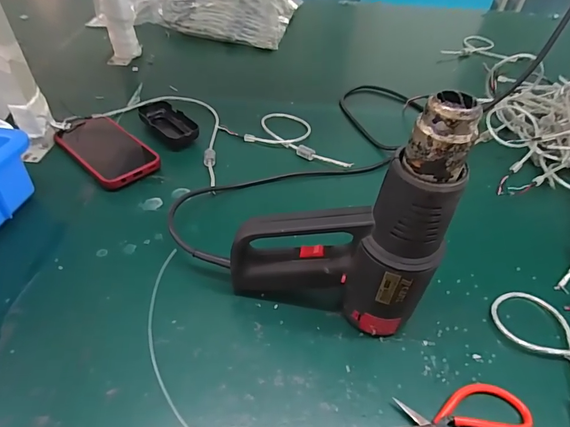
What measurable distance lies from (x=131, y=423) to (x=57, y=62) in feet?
2.493

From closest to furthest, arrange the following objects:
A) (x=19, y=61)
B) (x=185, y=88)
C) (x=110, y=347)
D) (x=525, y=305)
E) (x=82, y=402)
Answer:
(x=82, y=402), (x=110, y=347), (x=525, y=305), (x=19, y=61), (x=185, y=88)

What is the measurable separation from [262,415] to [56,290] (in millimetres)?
239

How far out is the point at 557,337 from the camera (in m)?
0.372

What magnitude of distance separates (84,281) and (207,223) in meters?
0.144

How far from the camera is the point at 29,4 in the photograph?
93.2cm

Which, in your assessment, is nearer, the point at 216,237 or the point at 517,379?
the point at 517,379

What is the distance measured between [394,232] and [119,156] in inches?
18.15

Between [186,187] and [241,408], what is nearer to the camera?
[241,408]

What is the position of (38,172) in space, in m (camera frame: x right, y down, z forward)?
(-0.332, -0.055, 0.508)

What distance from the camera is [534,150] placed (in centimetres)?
55.8

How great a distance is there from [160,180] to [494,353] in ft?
1.420

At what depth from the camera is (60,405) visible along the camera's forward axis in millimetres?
305

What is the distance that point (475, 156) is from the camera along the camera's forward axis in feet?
1.906

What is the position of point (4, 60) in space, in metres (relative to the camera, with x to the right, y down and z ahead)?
(-0.337, -0.184, 0.452)

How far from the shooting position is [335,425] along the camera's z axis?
0.306 m

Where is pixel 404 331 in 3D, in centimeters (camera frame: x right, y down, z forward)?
(11.7, 11.6, 37.0)

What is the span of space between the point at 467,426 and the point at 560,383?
0.362 ft

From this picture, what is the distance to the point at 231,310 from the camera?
0.377m

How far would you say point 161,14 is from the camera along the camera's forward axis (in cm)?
82.7

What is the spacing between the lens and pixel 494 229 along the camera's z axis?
0.478 m

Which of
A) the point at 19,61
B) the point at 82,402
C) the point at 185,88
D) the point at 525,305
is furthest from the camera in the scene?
the point at 185,88
